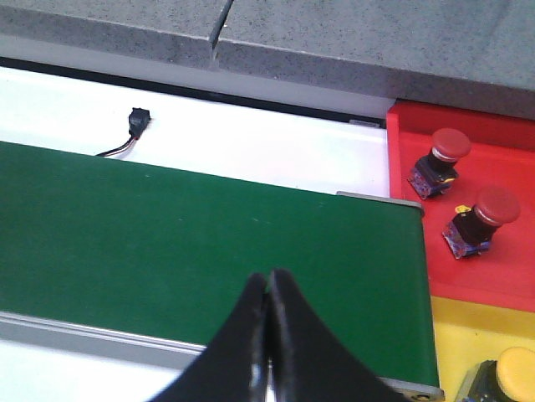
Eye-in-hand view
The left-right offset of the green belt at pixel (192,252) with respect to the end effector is 6.1 cm left.
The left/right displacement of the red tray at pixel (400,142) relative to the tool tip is 16.1 cm right.
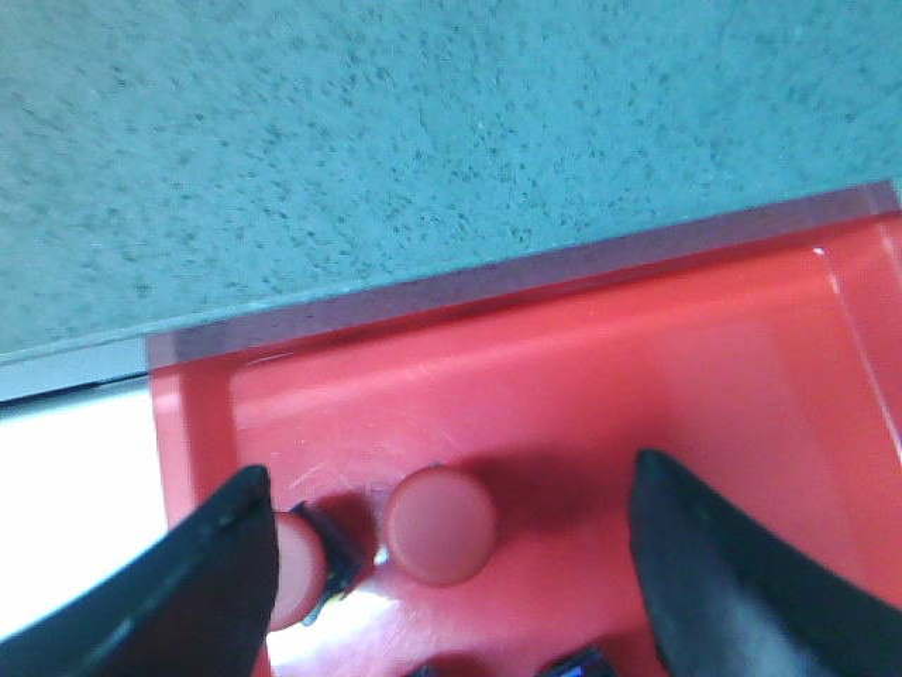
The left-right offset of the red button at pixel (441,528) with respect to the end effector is 0.5 cm left.
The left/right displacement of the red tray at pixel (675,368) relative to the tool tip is 9.8 cm right.
